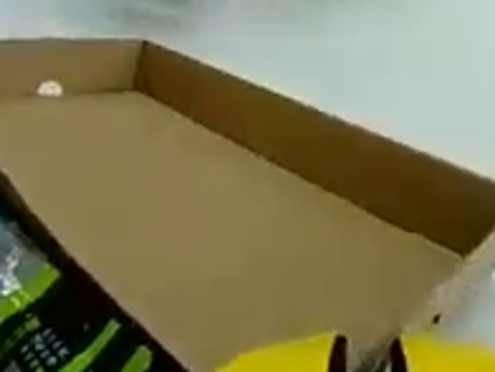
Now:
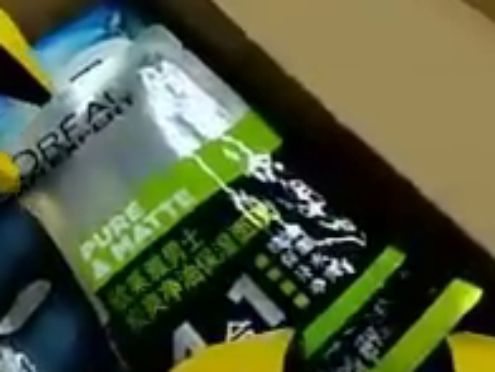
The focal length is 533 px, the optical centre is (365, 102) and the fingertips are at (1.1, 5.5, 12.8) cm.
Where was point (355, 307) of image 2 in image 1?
out of view
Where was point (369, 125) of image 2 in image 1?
[96, 256]
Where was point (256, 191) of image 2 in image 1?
[35, 311]
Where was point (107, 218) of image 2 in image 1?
out of view
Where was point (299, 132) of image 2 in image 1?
[68, 271]
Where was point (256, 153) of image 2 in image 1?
[44, 286]
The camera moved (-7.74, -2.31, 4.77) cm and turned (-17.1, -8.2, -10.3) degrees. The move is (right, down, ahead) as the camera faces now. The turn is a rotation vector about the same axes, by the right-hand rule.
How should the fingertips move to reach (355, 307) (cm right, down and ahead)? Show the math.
In image 1: out of view, so can't triangulate
Depth ≈ 11.6 cm
Right of the camera ≈ -0.2 cm
Down from the camera ≈ 4.7 cm
Offset = (right, down, depth) − fingertips = (-0.2, 4.7, 11.6) − (1.1, 5.5, 12.8) = (-1.3, -0.8, -1.2) cm
If I closed now, would that point be between the fingertips? yes
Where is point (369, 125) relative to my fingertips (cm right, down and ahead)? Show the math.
In image 1: (96, 256)
Lens distortion: too large to triangulate
Depth ≈ 13.9 cm
Right of the camera = (x − centre x) × depth ÷ focal length = (369 − 365) × 13.9 ÷ 533 = 0.1 cm
Down from the camera = (y − centre y) × depth ÷ focal length = (125 − 102) × 13.9 ÷ 533 = 0.6 cm
Offset = (right, down, depth) − fingertips = (0.1, 0.6, 13.9) − (1.1, 5.5, 12.8) = (-1.0, -4.9, 1.1) cm
If I closed now, would that point be between the fingertips? no
